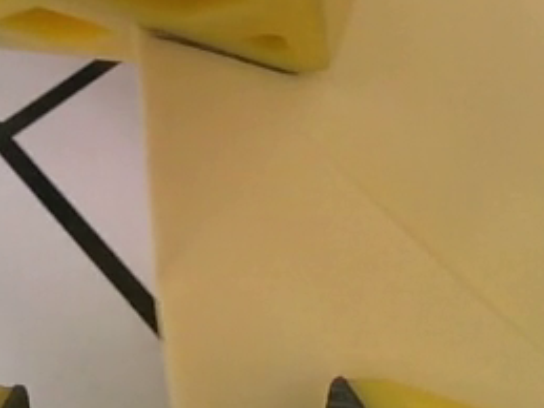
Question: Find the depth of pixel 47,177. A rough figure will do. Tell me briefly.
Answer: 145 millimeters or so.

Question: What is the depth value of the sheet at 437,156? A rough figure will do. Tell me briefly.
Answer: 151 millimeters from the camera.

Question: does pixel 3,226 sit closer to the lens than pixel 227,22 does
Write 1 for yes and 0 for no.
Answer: 0

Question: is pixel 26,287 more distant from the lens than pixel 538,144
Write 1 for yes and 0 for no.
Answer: 0

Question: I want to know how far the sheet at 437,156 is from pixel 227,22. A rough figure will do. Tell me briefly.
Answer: Best guess: 83 millimeters.

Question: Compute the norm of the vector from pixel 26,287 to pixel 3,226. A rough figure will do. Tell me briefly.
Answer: My estimate is 12 millimeters.

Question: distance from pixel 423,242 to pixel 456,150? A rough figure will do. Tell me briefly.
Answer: Estimated: 19 millimeters.

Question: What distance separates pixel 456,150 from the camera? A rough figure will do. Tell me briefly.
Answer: The camera is 153 millimeters from pixel 456,150.

